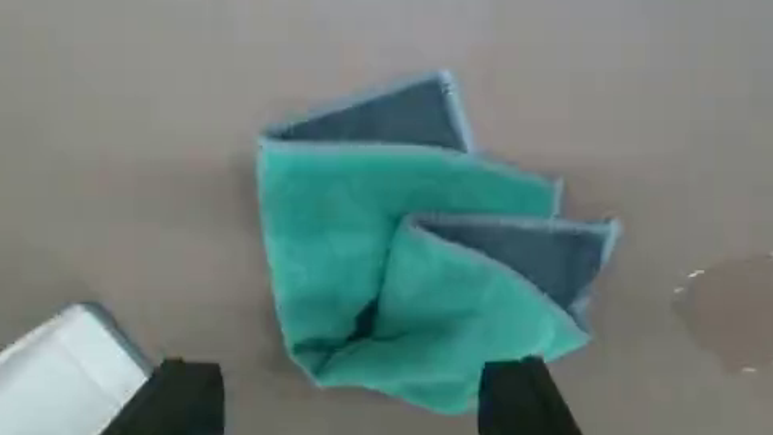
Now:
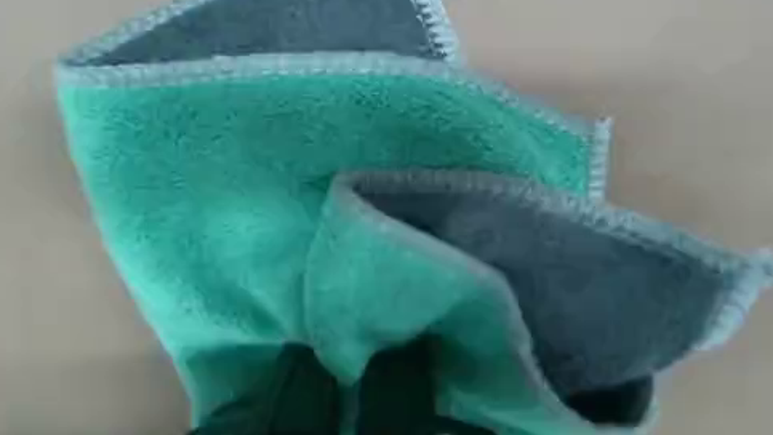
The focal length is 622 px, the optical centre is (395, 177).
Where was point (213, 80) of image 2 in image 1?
[344, 154]
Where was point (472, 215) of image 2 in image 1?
[474, 241]
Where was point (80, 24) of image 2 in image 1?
[268, 115]
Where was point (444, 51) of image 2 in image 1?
[466, 149]
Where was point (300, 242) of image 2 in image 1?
[377, 247]
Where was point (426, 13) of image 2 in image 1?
[459, 128]
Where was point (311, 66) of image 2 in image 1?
[394, 151]
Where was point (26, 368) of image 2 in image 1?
[197, 310]
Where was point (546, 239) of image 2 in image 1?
[514, 259]
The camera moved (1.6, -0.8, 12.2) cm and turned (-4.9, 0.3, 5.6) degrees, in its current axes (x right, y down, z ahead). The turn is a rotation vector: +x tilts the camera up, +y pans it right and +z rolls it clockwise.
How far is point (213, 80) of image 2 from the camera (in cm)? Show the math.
Match in image 1: (344, 154)
Lens distortion: small
Without the rotation = (344, 154) rotated by (4.9, -0.3, -5.6) degrees = (336, 106)
Disparity in x = 336 − 213 = 123 px
Pixels from centre = 336 − 395 = -59 px
Depth = (focal length × move right − pixels from centre × move ahead) / disparity = (622 × 1.6 − (-59) × 12.2) / 123 = (995.2 − (-719.8)) / 123 = 1715 / 123 = 13.9 cm
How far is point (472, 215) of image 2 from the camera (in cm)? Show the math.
Match in image 1: (474, 241)
Lens distortion: small
Without the rotation = (474, 241) rotated by (4.9, -0.3, -5.6) degrees = (474, 180)
Disparity in y = 180 − 215 = -35 px
Pixels from centre = 180 − 177 = 3 px
Depth = (focal length × move down − pixels from centre × move ahead) / disparity = (622 × (-0.8) − 3 × 12.2) / (-35) = (-497.6 − 36.6) / (-35) = -534.2 / (-35) = 15.3 cm
